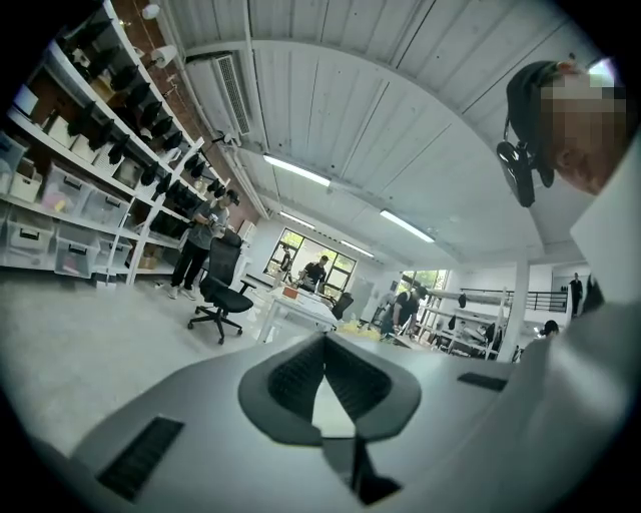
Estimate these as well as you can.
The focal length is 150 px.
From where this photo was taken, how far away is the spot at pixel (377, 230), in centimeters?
Around 373.2 centimeters.
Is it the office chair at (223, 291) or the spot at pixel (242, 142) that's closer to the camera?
The office chair at (223, 291).
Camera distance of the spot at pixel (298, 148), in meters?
Around 2.194 meters.
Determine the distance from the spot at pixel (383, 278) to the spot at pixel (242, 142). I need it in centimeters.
I'd say 509.2 centimeters.
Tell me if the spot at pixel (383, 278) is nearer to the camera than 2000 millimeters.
no
